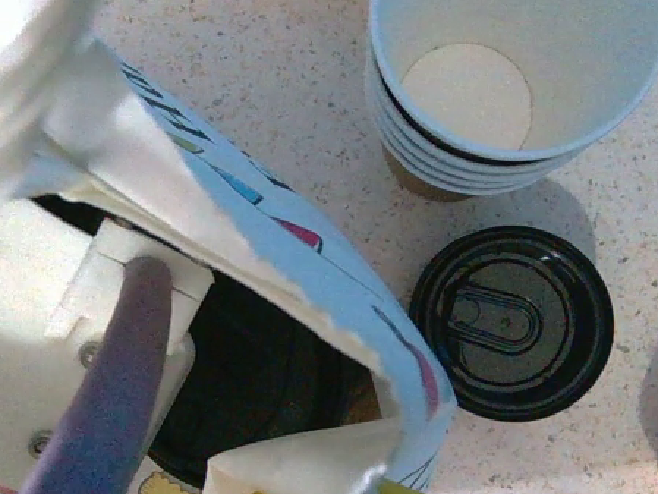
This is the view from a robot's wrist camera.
Seen from the camera, the point at [460, 189] lies at a depth of 21.7 centimeters.
From the camera's viewpoint, the closer of the point at [503, 257] and the point at [283, 368] is the point at [283, 368].
The straight-line distance between the point at [460, 189] and the point at [503, 257] is 7.3 centimeters.
Along the camera's viewing axis, the point at [528, 37] is 23.6 centimeters out.
The real-world distance between the point at [283, 368] and the point at [329, 49] is approximately 19.9 centimeters.
The distance from the camera to the point at [265, 469] is 7.6 centimeters.
The vector from the point at [528, 37] to the point at [109, 299] has a length of 20.1 centimeters.
